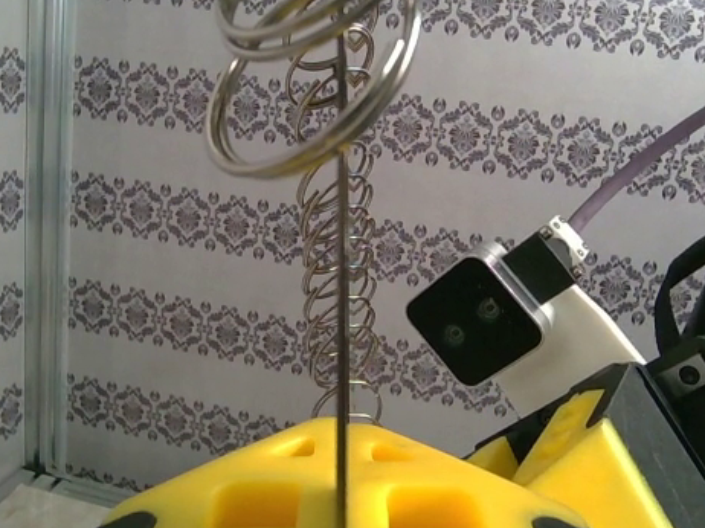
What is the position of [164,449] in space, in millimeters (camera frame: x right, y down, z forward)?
(-246, 241, 787)

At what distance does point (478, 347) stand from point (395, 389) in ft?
1.620

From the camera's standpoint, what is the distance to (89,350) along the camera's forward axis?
77.2cm

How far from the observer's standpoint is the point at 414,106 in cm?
62.5

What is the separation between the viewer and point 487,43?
1.956 feet

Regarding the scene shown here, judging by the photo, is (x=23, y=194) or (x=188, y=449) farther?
(x=188, y=449)

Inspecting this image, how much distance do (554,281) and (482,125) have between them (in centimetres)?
42.9

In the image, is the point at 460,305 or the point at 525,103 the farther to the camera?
the point at 525,103

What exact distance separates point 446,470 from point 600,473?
8.0cm

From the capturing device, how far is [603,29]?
1.887ft

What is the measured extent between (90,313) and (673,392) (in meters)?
0.713

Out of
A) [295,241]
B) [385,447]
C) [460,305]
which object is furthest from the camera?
[295,241]

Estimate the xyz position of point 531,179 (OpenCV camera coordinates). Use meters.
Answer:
(0.186, -0.088, 0.623)

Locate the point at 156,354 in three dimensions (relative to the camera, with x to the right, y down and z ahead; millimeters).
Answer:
(-247, 114, 756)

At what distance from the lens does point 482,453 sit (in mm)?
201

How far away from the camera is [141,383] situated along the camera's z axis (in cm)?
77.0

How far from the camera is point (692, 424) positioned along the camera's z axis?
0.184 meters

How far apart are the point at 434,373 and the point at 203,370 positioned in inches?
11.14

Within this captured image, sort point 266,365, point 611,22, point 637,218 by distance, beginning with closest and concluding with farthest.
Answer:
point 611,22
point 637,218
point 266,365

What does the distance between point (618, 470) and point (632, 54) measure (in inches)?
21.54

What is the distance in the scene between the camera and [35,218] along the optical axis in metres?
0.711

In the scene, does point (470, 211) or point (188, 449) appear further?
point (188, 449)

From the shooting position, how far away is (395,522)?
75 mm
